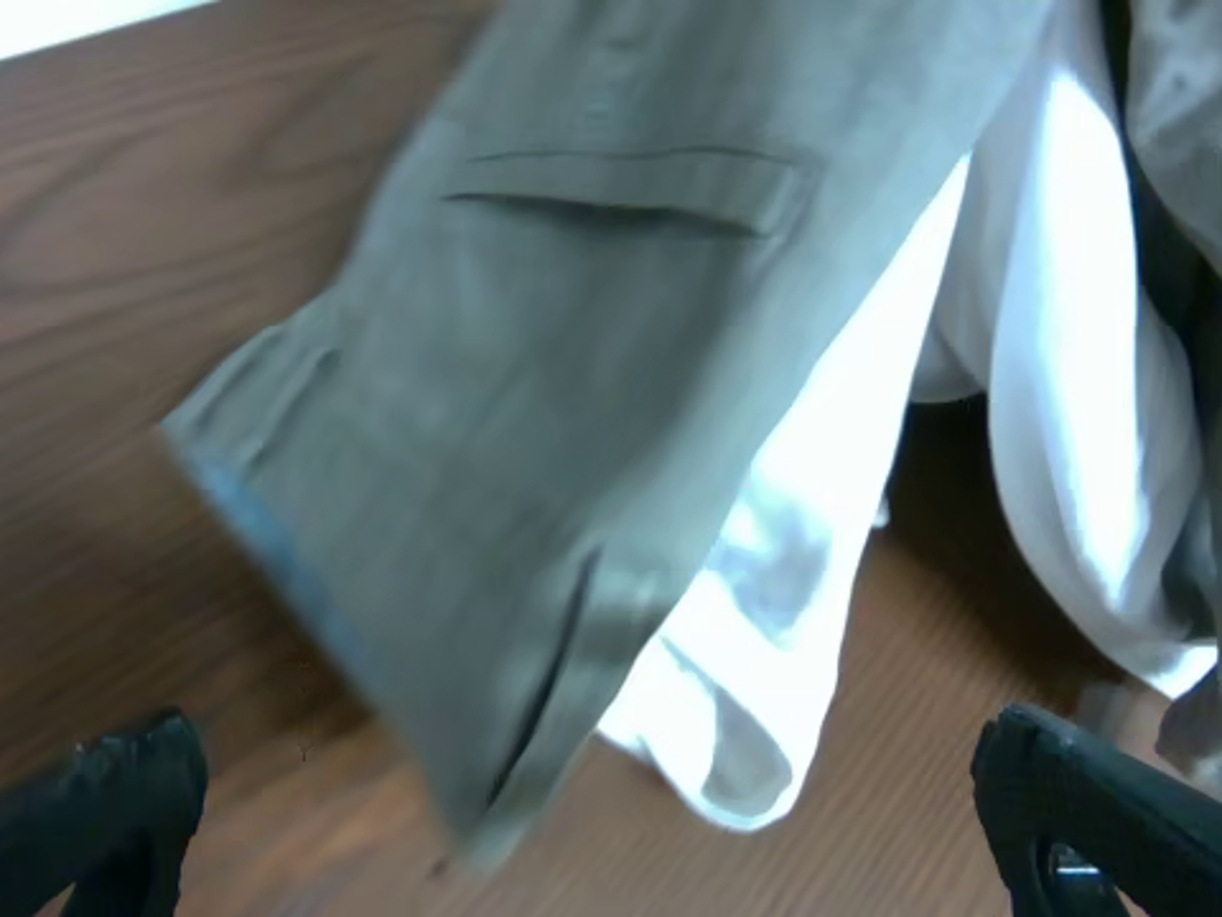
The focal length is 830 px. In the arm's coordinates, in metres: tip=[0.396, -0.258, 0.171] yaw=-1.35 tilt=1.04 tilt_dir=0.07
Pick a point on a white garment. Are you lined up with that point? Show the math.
White garment: pixel (693, 722)
Where the gripper would land if it went straight down: (438, 889)
Gap right in the picture ≈ 0.073 m
Gap up in the picture ≈ 0.048 m
Picture right, in the arm's axes = (cos(yaw), sin(yaw)) = (cos(-1.35), sin(-1.35)) = (0.219, -0.976)
Picture up, in the arm's axes = (-sin(yaw), cos(yaw)) = (0.976, 0.219)
Move = gap right × picture right + gap up × picture up = 0.073 × (0.219, -0.976) + 0.048 × (0.976, 0.219) = (0.063, -0.061) m
New position = tip + move = (0.396, -0.258) + (0.063, -0.061) = (0.459, -0.319) m
Length of the move = √(0.063² + (-0.061)²) = 0.088 m
Lined up (within 0.02 m)? 0.088 ≥ 0.02, so no
